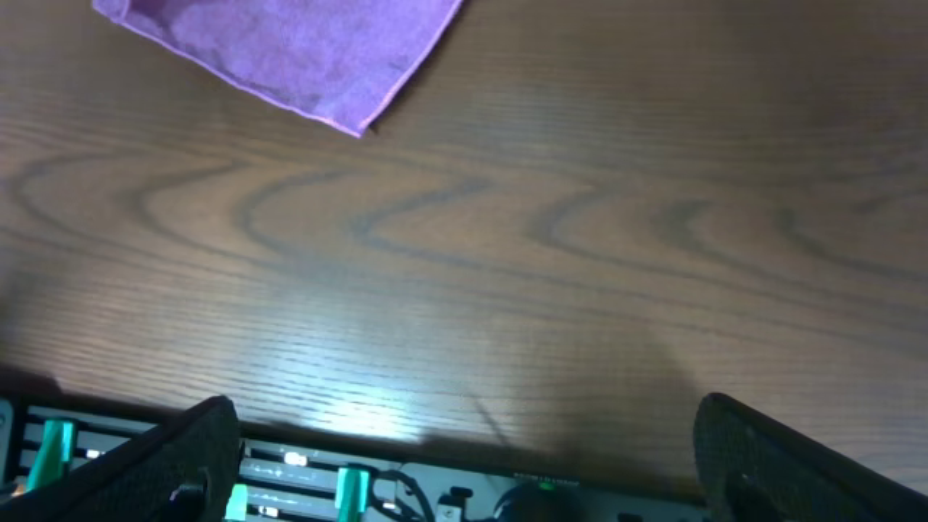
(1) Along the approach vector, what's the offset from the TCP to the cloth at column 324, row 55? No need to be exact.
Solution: Approx. 0.33 m.
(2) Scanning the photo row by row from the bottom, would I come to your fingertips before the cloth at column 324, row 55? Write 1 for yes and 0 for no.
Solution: 1.
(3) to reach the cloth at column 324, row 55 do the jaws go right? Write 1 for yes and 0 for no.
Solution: 0
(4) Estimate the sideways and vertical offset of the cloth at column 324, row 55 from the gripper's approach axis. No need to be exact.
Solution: Left 0.11 m, then up 0.06 m.
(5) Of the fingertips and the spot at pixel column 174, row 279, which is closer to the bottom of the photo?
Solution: The fingertips.
